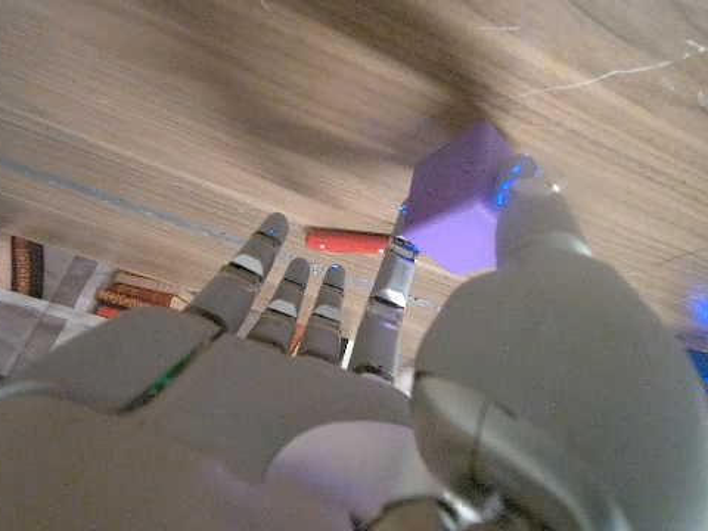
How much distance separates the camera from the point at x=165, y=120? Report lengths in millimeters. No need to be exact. The depth is 206 millimeters.
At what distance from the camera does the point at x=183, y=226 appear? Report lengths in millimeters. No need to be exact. It's roughly 332 millimeters from the lens.
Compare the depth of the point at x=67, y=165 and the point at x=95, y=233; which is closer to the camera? Pretty sure it's the point at x=67, y=165.
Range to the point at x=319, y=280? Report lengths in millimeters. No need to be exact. Somewhere near 369 millimeters.
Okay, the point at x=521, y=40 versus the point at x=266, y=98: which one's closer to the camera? the point at x=521, y=40
